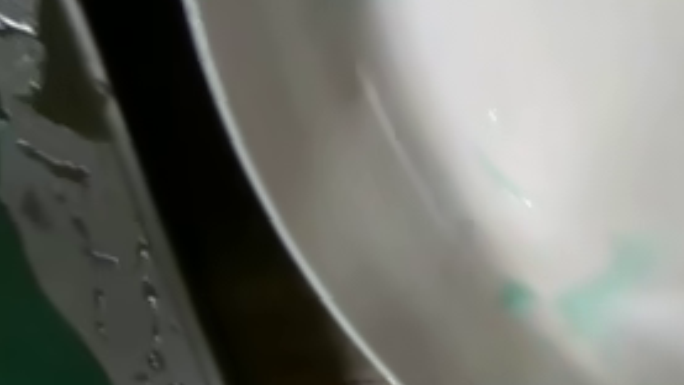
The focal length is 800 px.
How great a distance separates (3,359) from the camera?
0.161 metres

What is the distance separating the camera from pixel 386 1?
11.0cm

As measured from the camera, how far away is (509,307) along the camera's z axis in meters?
0.115

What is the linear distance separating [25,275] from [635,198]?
107mm

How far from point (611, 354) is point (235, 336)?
0.216ft

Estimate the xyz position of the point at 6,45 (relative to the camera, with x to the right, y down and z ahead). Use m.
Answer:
(-0.053, -0.024, 0.138)

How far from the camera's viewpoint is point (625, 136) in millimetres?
103

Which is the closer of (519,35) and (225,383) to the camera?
(519,35)

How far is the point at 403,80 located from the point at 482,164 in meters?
0.016

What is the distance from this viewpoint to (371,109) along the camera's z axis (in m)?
0.114

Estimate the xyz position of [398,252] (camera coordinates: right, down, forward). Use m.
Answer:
(0.009, 0.009, 0.117)

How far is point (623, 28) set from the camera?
0.325 feet

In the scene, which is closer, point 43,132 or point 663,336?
point 663,336

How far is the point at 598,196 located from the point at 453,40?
0.029 metres

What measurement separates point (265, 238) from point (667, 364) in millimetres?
67

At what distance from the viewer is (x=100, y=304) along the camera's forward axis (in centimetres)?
14.9

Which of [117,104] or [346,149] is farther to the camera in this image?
[117,104]

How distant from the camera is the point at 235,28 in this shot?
4.42 inches

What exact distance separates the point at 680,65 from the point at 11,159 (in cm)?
10.9

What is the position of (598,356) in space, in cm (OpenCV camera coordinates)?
(3.7, 2.4, 11.2)

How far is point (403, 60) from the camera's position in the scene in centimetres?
11.0
